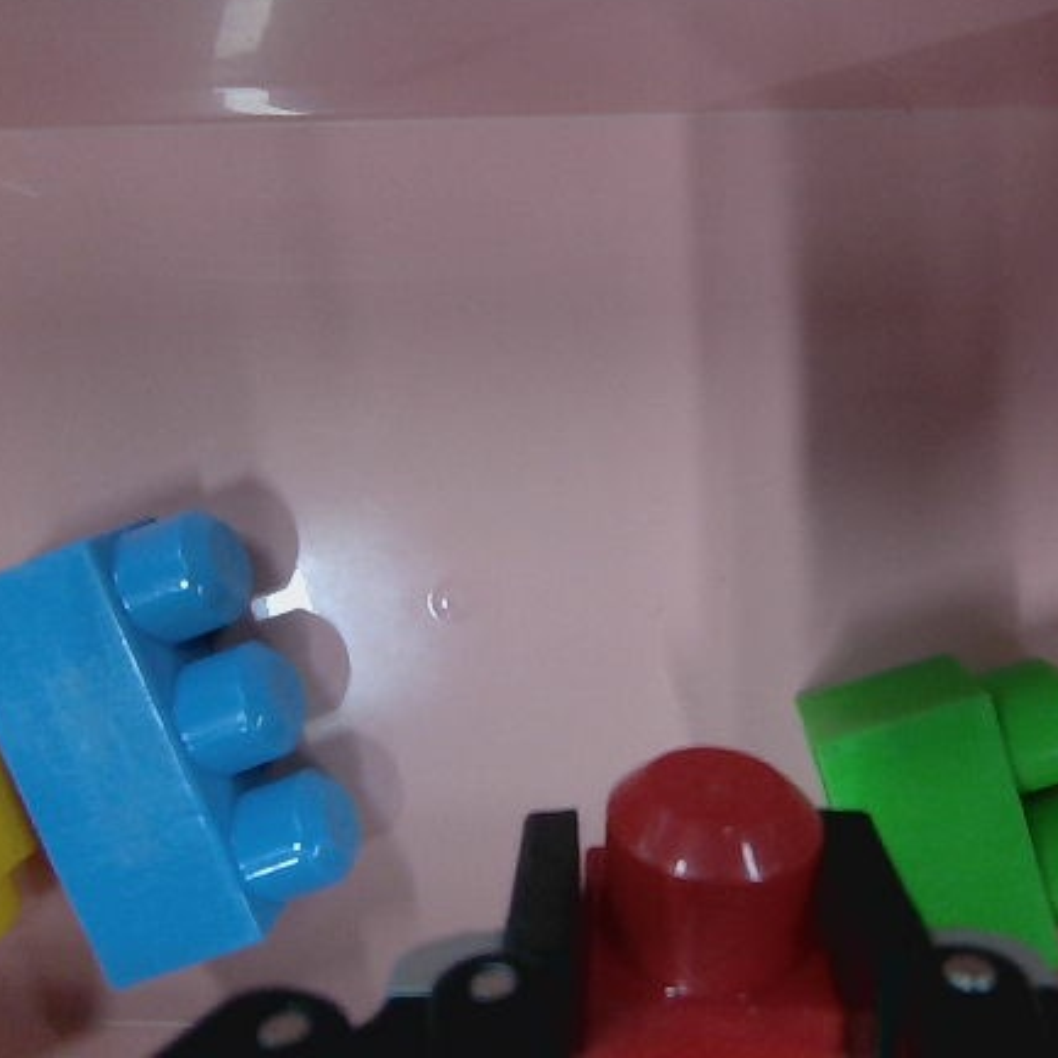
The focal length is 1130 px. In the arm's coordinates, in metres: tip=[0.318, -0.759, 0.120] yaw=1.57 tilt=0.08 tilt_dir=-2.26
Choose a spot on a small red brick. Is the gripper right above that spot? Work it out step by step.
Small red brick: pixel (712, 866)
Where the gripper would land: (699, 888)
Offset right in the picture ≈ 0.001 m
Offset up in the picture ≈ 0.017 m
Picture right, in the arm's axes = (cos(yaw), sin(yaw)) = (cos(1.57), sin(1.57)) = (0.001, 1.000)
Picture up, in the arm's axes = (-sin(yaw), cos(yaw)) = (-1.000, 0.001)
Move = offset right × picture right + offset up × picture up = 0.001 × (0.001, 1.000) + 0.017 × (-1.000, 0.001) = (-0.017, 0.001) m
New position = tip + move = (0.318, -0.759) + (-0.017, 0.001) = (0.301, -0.758) m
Length of the move = √((-0.017)² + 0.001²) = 0.017 m
Lined up (within 0.02 m)? 0.017 < 0.02, so yes
